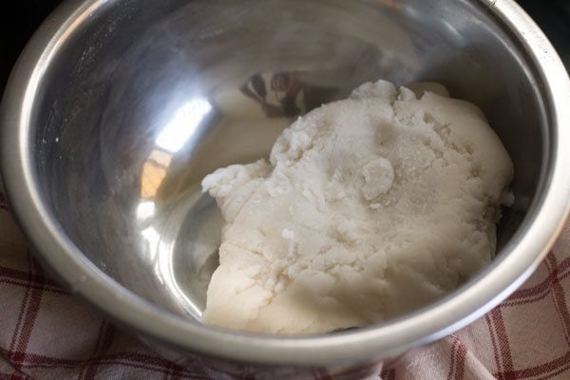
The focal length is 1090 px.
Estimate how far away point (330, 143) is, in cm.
52.8
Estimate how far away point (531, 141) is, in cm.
49.4
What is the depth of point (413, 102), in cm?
53.0
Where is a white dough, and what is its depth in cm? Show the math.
Position in the image: (359, 212)
Opposite edges: (208, 294), (496, 138)
Apparent size = sqrt((496 - 208)^2 + (294 - 138)^2) = 328 px
True size ≈ 15.0 cm
Distance from the camera = focal length * true size / apparent size = 1090 * 15.0 / 328 = 49.8 cm
